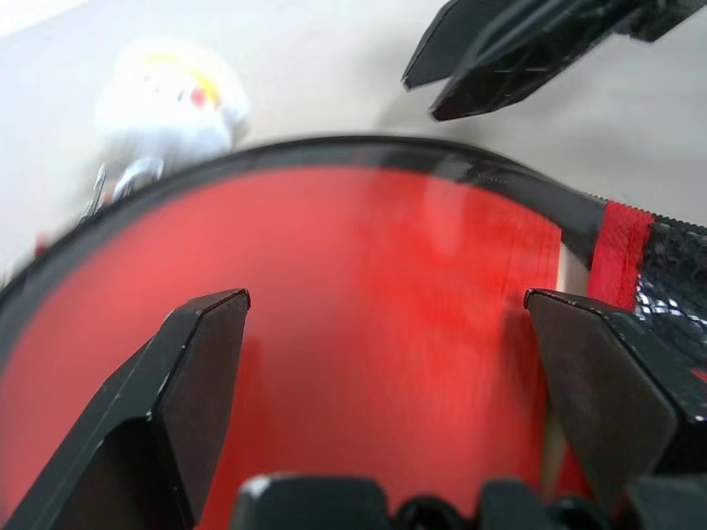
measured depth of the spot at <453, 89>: 13.7 centimeters
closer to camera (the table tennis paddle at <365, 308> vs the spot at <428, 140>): The table tennis paddle at <365, 308>
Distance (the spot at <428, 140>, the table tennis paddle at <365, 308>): 7.5 centimeters
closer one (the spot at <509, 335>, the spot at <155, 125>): The spot at <509, 335>
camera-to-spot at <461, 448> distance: 9.0 centimeters
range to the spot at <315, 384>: 9.8 centimeters
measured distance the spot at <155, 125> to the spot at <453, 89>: 12.8 centimeters
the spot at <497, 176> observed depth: 13.9 centimeters
